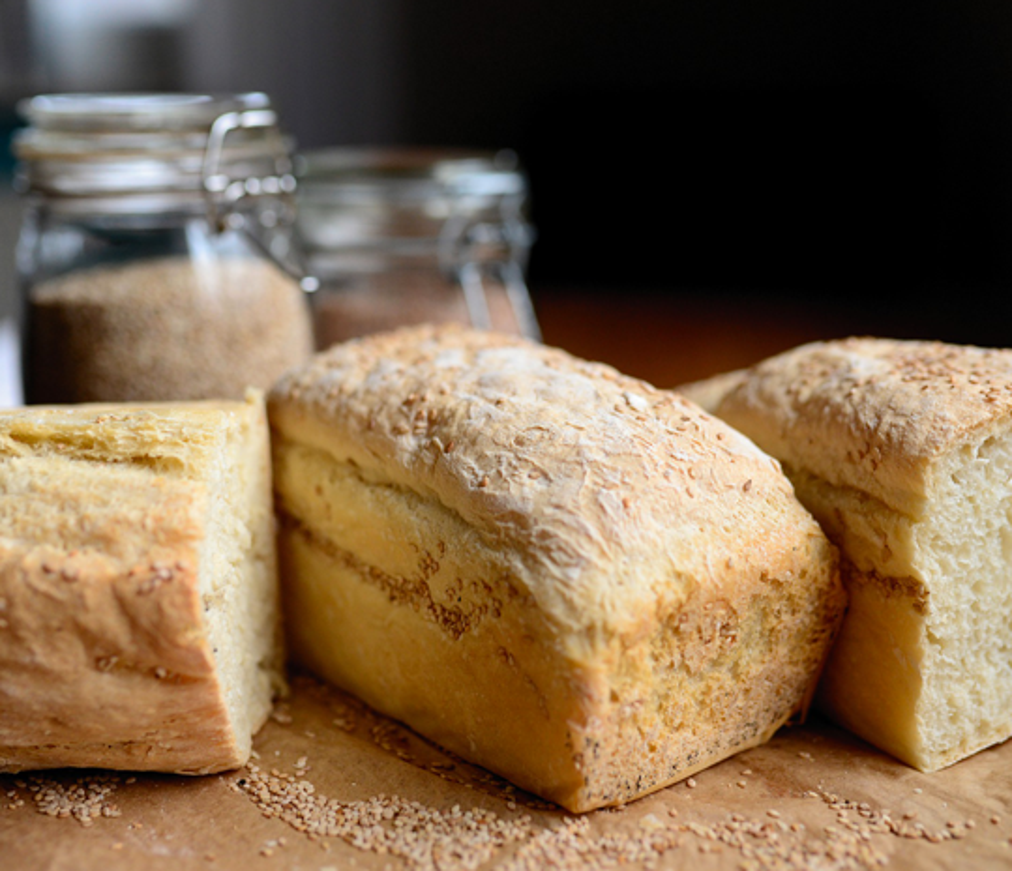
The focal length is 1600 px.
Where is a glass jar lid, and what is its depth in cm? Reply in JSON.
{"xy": [152, 148], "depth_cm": 63.5}
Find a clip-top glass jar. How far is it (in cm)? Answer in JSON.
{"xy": [158, 248], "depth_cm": 64.7}
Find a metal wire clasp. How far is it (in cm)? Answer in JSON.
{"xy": [248, 184], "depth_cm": 64.9}
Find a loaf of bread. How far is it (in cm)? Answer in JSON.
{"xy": [544, 559], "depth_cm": 50.0}
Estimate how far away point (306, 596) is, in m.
0.594
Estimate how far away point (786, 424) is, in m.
0.569
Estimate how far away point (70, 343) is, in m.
0.629
